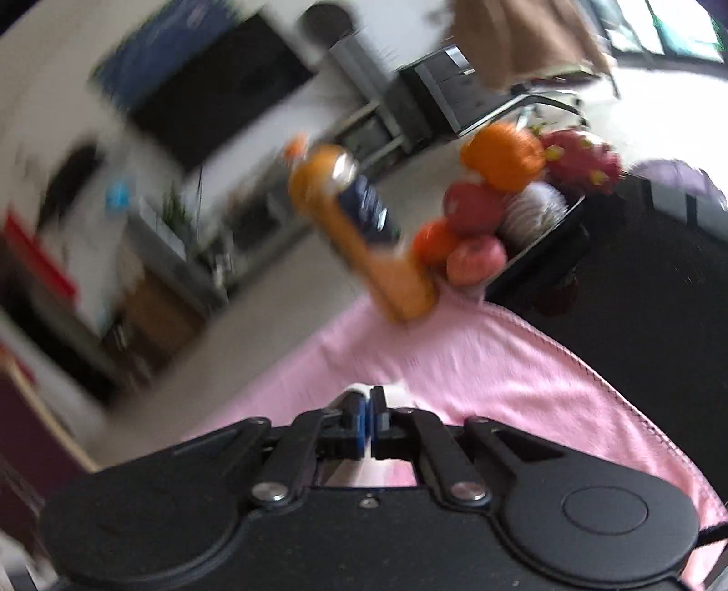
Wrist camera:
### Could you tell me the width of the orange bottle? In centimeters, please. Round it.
8 cm

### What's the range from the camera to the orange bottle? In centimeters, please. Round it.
37 cm

